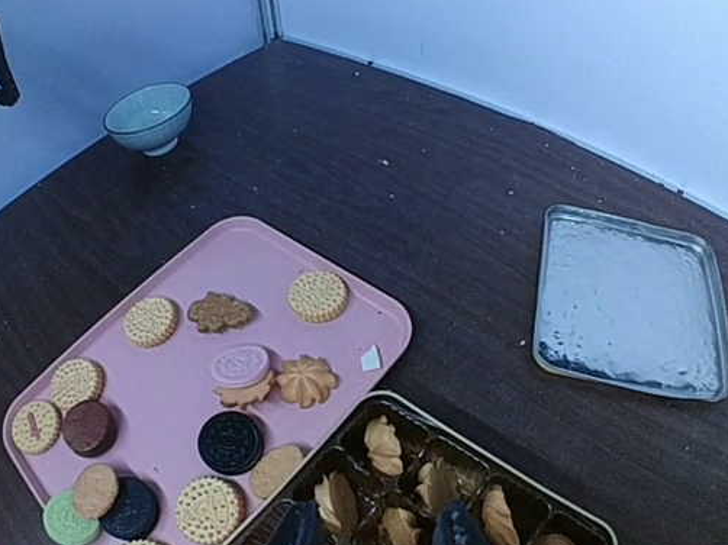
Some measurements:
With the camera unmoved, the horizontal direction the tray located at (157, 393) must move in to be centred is right.
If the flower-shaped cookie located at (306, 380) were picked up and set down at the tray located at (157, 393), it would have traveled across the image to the left.
